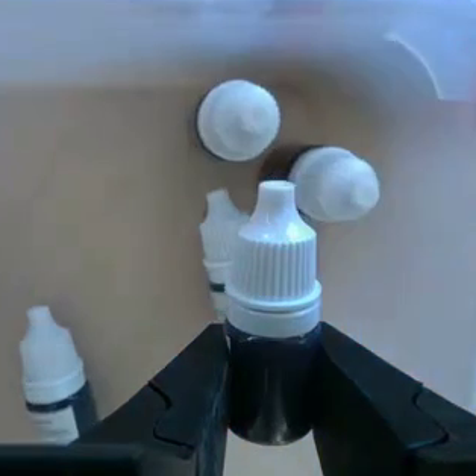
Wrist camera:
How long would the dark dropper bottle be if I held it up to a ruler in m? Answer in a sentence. The real-world length of the dark dropper bottle comes to approximately 0.049 m.
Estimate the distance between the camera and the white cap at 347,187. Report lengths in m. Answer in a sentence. The z-distance from the camera to the white cap at 347,187 is 0.126 m.
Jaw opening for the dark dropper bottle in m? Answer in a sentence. A gripper closing on the dark dropper bottle needs an opening of about 0.017 m.
